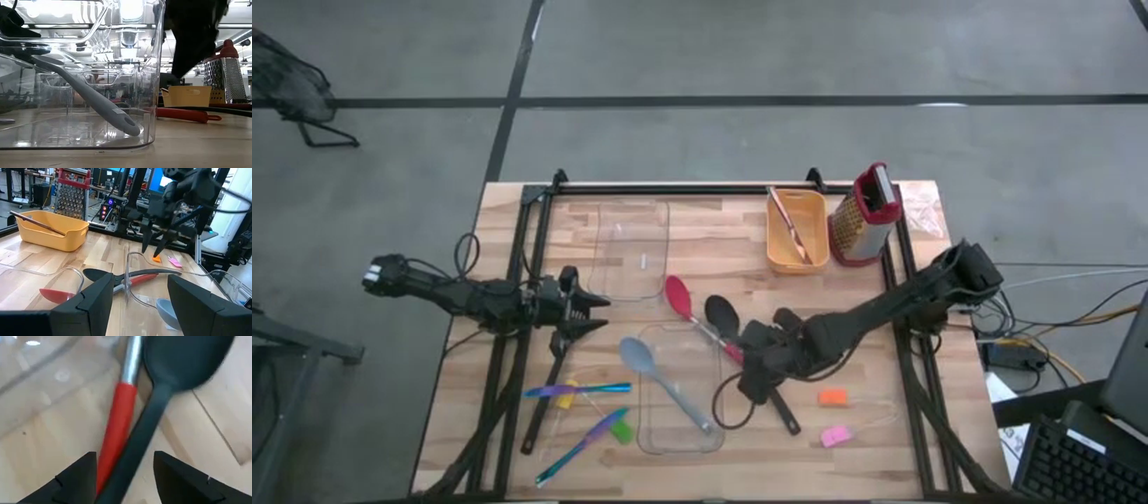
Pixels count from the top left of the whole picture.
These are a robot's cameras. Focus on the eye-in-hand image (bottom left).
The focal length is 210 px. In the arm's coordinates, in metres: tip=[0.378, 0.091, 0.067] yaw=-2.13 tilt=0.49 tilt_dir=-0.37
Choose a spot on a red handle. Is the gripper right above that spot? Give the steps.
Red handle: at (116, 422)
Spot straight below the gripper: (130, 458)
Offset right in the picture ≈ -0.011 m
Offset up in the picture ≈ 0.029 m
Picture right, in the arm's axes = (cos(yaw), sin(yaw)) = (cos(-2.13), sin(-2.13)) = (-0.531, -0.848)
Picture up, in the arm's axes = (-sin(yaw), cos(yaw)) = (0.848, -0.531)
Move = offset right × picture right + offset up × picture up = -0.011 × (-0.531, -0.848) + 0.029 × (0.848, -0.531) = (0.030, -0.006) m
Goal = tip + move = (0.378, 0.091) + (0.030, -0.006) = (0.408, 0.085) m
Distance to move = √(0.030² + (-0.006)²) = 0.031 m
Lined up (within 0.02 m)? 0.031 ≥ 0.02, so no
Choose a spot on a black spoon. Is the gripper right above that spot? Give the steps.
Black spoon: at (187, 341)
Spot straight below the gripper: (130, 458)
Offset right in the picture ≈ 0.051 m
Offset up in the picture ≈ 0.101 m
Picture right, in the arm's axes = (cos(yaw), sin(yaw)) = (cos(-2.13), sin(-2.13)) = (-0.531, -0.848)
Picture up, in the arm's axes = (-sin(yaw), cos(yaw)) = (0.848, -0.531)
Move = offset right × picture right + offset up × picture up = 0.051 × (-0.531, -0.848) + 0.101 × (0.848, -0.531) = (0.059, -0.097) m
Goal = tip + move = (0.378, 0.091) + (0.059, -0.097) = (0.437, -0.006) m
Distance to move = √(0.059² + (-0.097)²) = 0.114 m
Lined up (within 0.02 m)? 0.114 ≥ 0.02, so no
